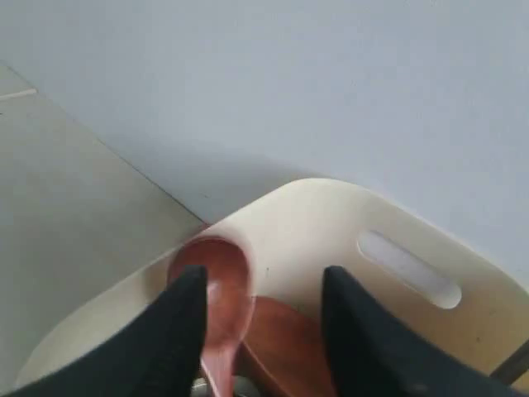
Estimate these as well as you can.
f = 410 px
1. How far am I from the wooden spoon at 282,356, measured at the fingertips?
A) 15.3 centimetres
B) 67.6 centimetres
C) 7.3 centimetres
D) 32.1 centimetres
A)
